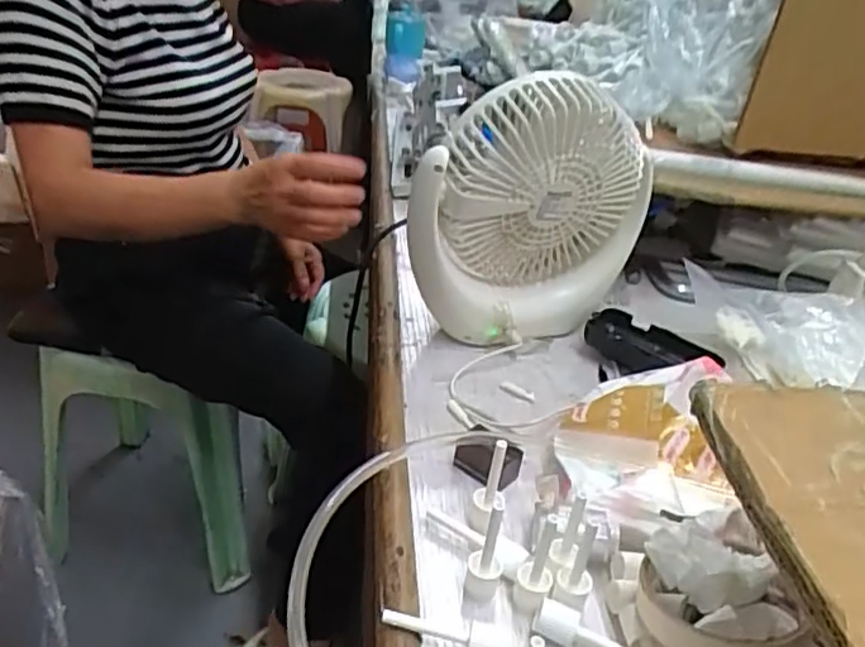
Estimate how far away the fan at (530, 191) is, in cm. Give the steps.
Opposite edges: (533, 71), (533, 338)
Physical span ≈ 21.3 cm
Span in the image = 338 − 71 = 267 px
Focal length ≈ 730 px
Distance from the camera = focal length × physical span ÷ span in the image = 730 × 21.3 ÷ 267 = 58.2 cm
